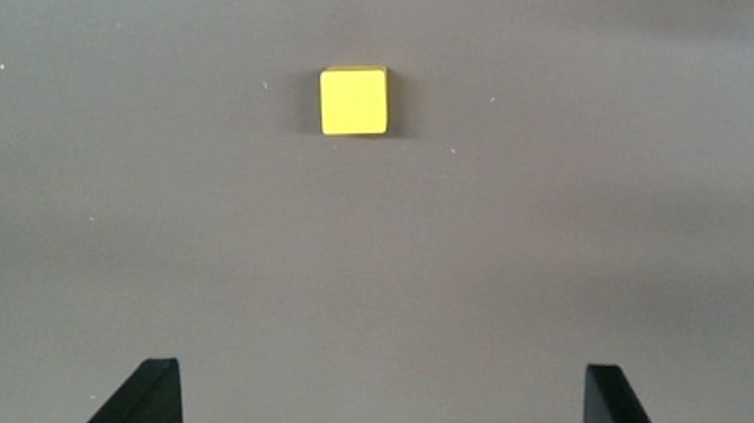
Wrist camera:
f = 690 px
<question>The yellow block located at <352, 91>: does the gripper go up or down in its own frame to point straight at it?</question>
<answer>up</answer>
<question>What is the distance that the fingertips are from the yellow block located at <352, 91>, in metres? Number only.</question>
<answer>0.384</answer>
